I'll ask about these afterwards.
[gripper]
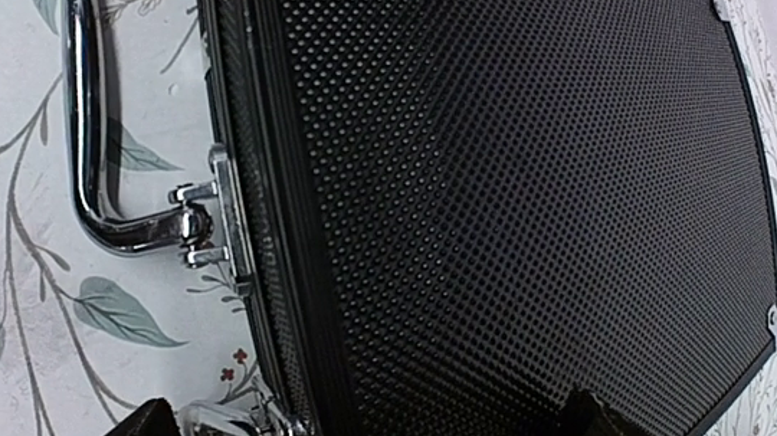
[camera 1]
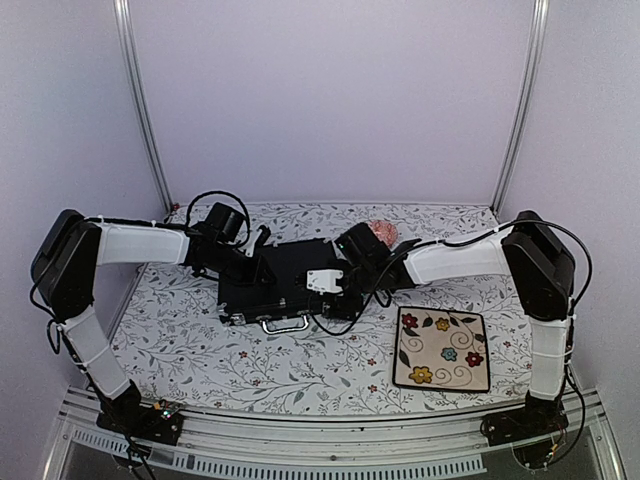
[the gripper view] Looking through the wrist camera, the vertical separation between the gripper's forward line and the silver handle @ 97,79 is 61 mm up.
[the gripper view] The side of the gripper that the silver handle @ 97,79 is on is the left.
